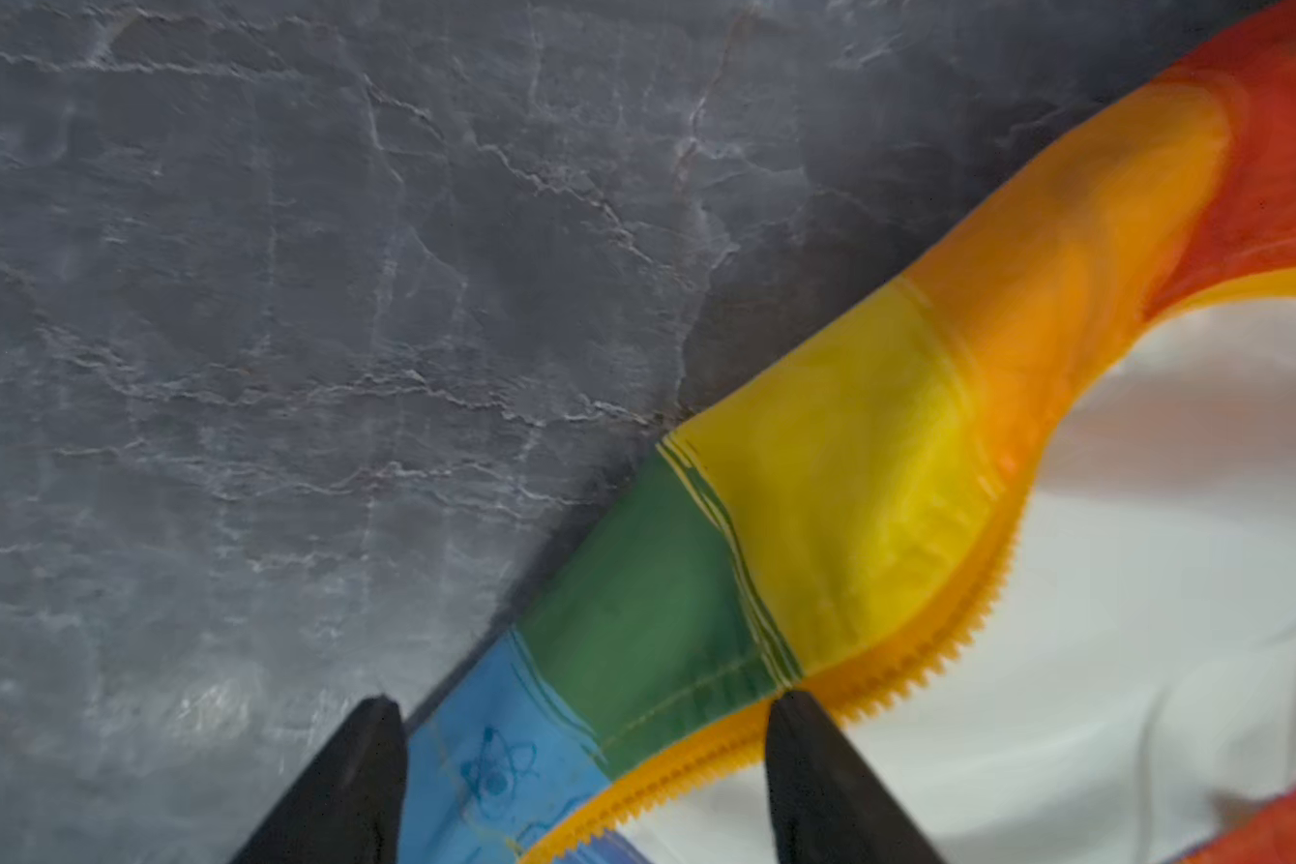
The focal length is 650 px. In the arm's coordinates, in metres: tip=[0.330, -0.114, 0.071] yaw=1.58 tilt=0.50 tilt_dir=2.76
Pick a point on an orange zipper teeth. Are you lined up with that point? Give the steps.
Orange zipper teeth: at (930, 658)
Where the gripper would land: (521, 616)
Offset right in the picture ≈ 0.064 m
Offset up in the picture ≈ 0.004 m
Picture right, in the arm's axes = (cos(yaw), sin(yaw)) = (cos(1.58), sin(1.58)) = (-0.009, 1.000)
Picture up, in the arm's axes = (-sin(yaw), cos(yaw)) = (-1.000, -0.009)
Move = offset right · picture right + offset up · picture up = 0.064 · (-0.009, 1.000) + 0.004 · (-1.000, -0.009) = (-0.005, 0.064) m
New position = tip + move = (0.330, -0.114) + (-0.005, 0.064) = (0.325, -0.050) m
Length of the move = √((-0.005)² + 0.064²) = 0.064 m
Lined up (within 0.02 m)? 0.064 ≥ 0.02, so no
